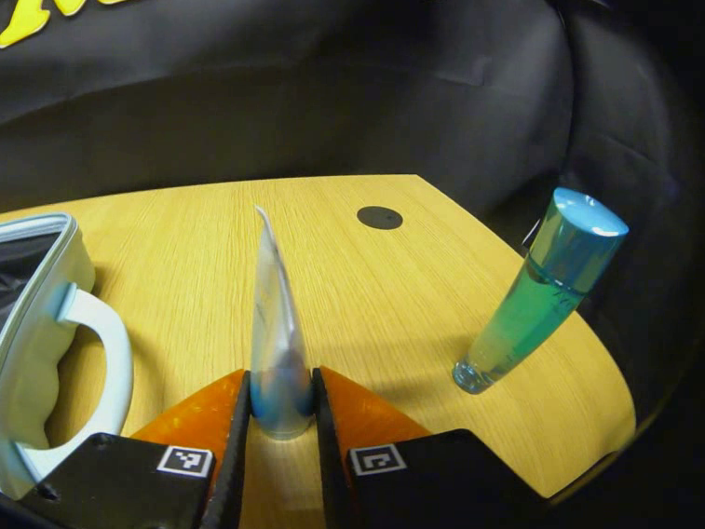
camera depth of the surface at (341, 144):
16 inches
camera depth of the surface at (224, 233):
11 inches
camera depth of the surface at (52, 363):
4 inches
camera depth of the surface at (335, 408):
4 inches
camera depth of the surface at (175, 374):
6 inches
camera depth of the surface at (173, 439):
3 inches
